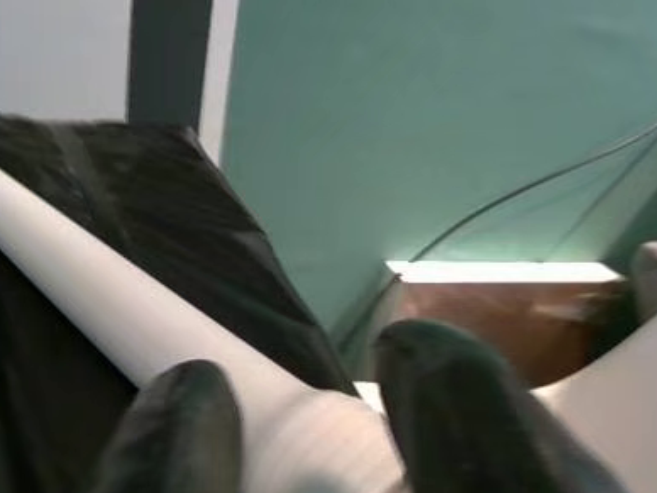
camera to the surface at (585, 275) longer than camera to the surface at (412, 473)? Write 1 for yes and 0 for no.
Answer: 1
camera to the surface at (141, 17) longer than camera to the surface at (598, 238)? Write 1 for yes and 0 for no.
Answer: 0
camera to the surface at (224, 2) longer than camera to the surface at (452, 243)? Write 1 for yes and 0 for no.
Answer: 0
How far away from the viewer does the surface at (56, 16) sit? Use centimeters. Reply in plain English.
Answer: About 55.4 cm from the camera.
How long would a straight line from the surface at (585, 275) to the surface at (56, 16) be? Use centimeters. Reply in plain English.
Answer: Around 69.9 cm.
Give an estimate of the distance between the surface at (141, 17) and the surface at (598, 238). Use centimeters. Reply in plain English.
Answer: approx 63.6 cm
